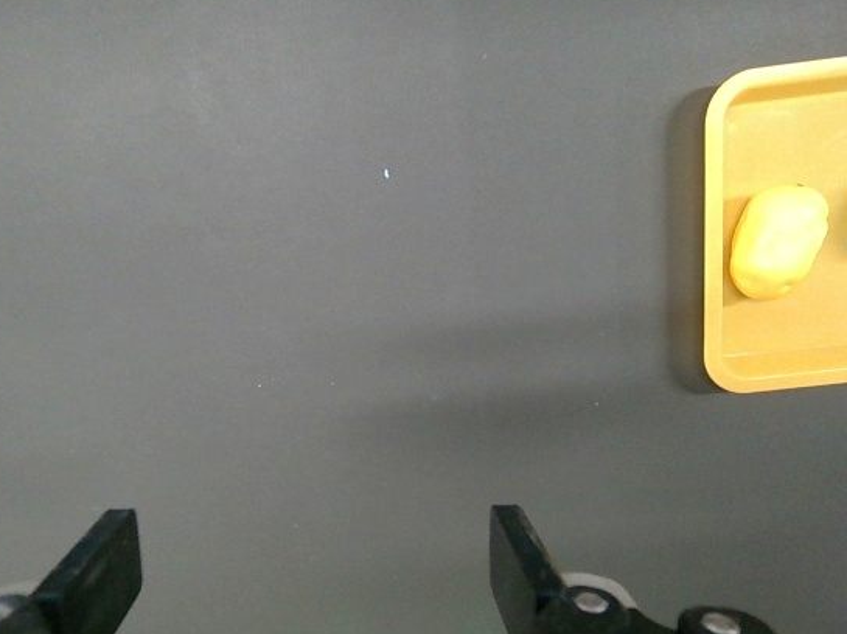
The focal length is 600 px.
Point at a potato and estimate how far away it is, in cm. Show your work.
Location: (780, 243)
Endpoints: (749, 295), (803, 187)
Size in pixels = sqrt((803 - 749)^2 + (295 - 187)^2) = 121 px
Physical size: about 9.0 cm
Distance from the camera = focal length * physical size / size in pixels = 600 * 9.0 / 121 = 44.6 cm
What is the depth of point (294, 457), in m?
0.570
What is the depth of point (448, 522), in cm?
58.1
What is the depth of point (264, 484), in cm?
57.6
